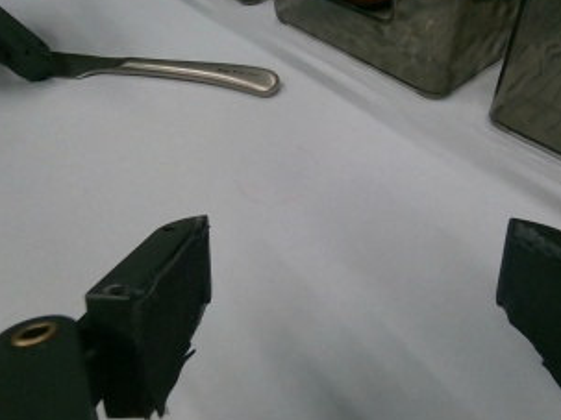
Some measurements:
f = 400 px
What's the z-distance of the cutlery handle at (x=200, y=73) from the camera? 25 centimetres
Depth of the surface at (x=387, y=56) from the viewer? 22 centimetres
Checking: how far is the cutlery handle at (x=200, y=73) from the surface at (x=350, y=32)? 9 centimetres
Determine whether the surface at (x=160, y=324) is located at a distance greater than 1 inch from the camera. yes
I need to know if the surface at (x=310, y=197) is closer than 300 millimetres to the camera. yes
